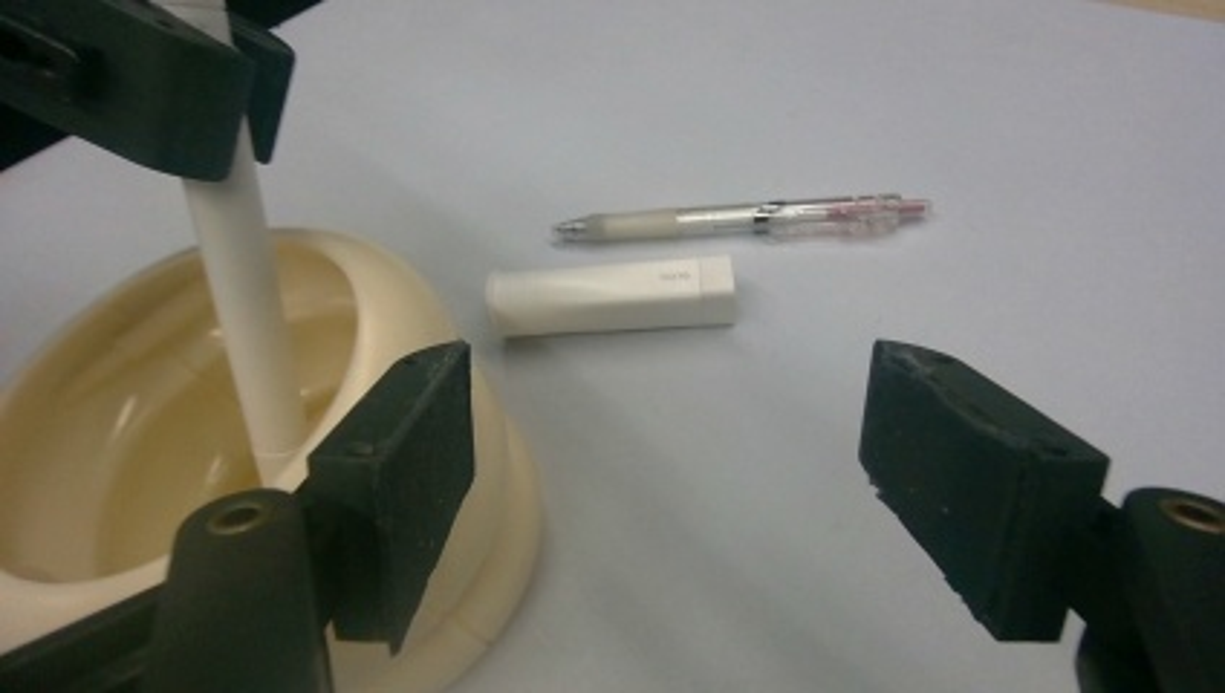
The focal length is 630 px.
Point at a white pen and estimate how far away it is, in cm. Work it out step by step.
Position in the image: (856, 215)
Opposite edges: (556, 236), (925, 211)
Apparent span = √((925 - 556)² + (236 - 211)²) = 370 px
Physical span ≈ 14.6 cm
Depth = focal length × physical span / apparent span = 630 × 14.6 / 370 = 24.9 cm
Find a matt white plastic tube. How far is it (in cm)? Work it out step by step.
Position in the image: (668, 293)
Opposite edges: (489, 304), (732, 290)
Apparent span = √((732 - 489)² + (304 - 290)²) = 243 px
Physical span ≈ 8.6 cm
Depth = focal length × physical span / apparent span = 630 × 8.6 / 243 = 22.3 cm
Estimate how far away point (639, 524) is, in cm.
19.2
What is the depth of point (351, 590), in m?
0.069
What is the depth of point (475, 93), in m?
0.353
